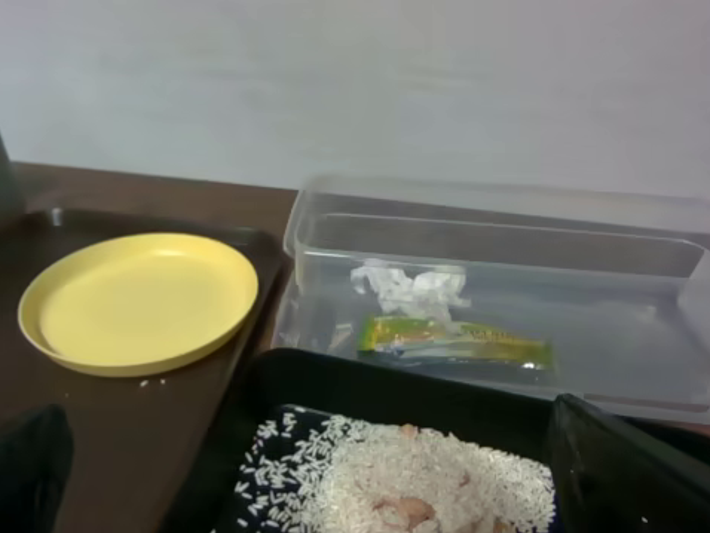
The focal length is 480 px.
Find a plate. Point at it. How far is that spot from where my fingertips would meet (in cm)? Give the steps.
Where the fingertips would meet: at (297, 442), depth ≈ 9.5 cm
Plate: at (140, 303), depth ≈ 40.0 cm
Forward = object depth - fingertip depth = 40.0 - 9.5 = 30.5 cm
Right of the fingertips ≈ -13.1 cm
Down from the fingertips ≈ -0.3 cm
Distance = sqrt(forward^2 + right^2 + down^2) = sqrt(30.5^2 + (-13.1)^2 + (-0.3)^2) = 33.2 cm
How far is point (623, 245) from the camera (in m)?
0.388
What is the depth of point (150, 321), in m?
0.380
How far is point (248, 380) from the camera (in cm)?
29.8
